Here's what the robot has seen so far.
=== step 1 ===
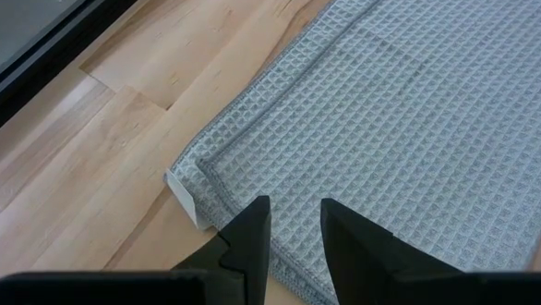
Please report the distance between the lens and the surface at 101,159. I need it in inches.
8.1
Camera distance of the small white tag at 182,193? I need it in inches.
7.6
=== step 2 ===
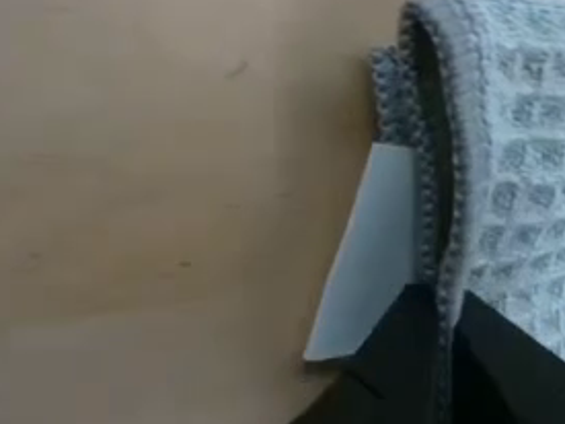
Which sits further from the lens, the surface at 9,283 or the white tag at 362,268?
white tag at 362,268
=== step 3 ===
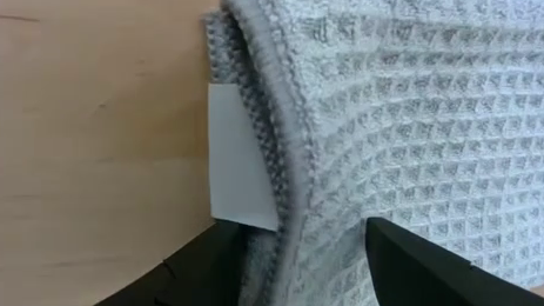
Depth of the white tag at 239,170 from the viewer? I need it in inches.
3.7
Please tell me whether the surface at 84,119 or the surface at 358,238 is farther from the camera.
surface at 358,238
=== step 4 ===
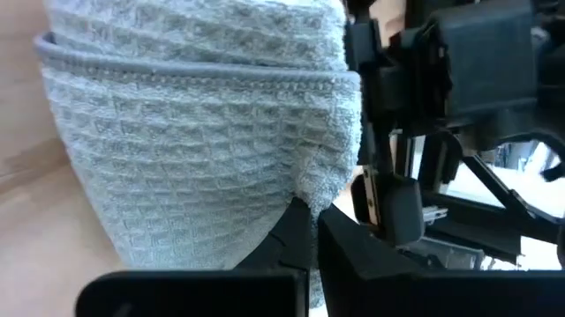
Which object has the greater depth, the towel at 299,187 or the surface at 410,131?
surface at 410,131
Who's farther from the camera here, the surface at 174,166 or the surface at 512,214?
surface at 512,214
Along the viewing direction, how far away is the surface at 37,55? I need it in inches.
3.7
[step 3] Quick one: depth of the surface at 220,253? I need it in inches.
3.2
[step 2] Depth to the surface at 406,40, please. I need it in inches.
3.9
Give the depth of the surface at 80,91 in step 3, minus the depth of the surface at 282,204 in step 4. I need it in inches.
-1.2
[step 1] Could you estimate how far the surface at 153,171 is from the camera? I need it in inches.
8.0
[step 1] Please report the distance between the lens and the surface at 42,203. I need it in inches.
7.7
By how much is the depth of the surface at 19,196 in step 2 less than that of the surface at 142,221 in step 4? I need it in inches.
1.0
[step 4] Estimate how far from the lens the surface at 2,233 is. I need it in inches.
3.8
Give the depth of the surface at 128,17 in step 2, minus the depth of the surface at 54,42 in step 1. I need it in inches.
-5.7
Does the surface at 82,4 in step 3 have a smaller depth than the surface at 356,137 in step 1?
yes
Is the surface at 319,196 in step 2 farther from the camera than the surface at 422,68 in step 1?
no
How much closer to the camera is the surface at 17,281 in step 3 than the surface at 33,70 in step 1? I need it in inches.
5.1
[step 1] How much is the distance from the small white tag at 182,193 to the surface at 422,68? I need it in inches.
7.8
